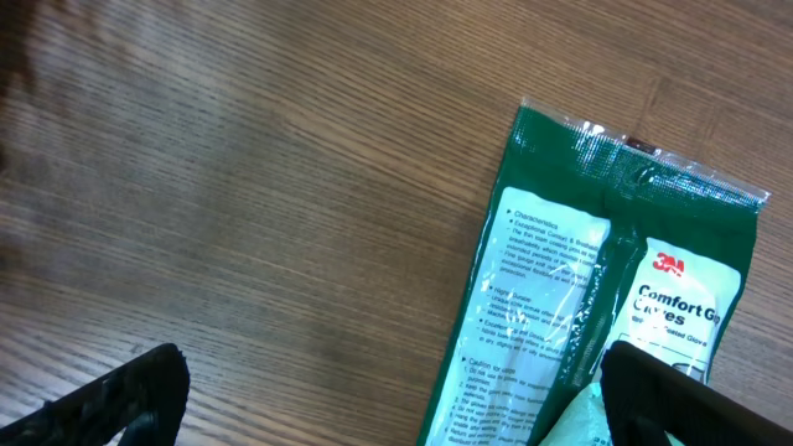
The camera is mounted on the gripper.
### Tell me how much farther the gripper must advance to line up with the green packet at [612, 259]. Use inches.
Approximately 3 in.

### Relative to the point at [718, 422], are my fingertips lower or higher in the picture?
Higher.

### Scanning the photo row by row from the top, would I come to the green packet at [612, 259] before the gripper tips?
Yes.

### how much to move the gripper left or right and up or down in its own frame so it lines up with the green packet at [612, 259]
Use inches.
4 in to the right, 1 in down.

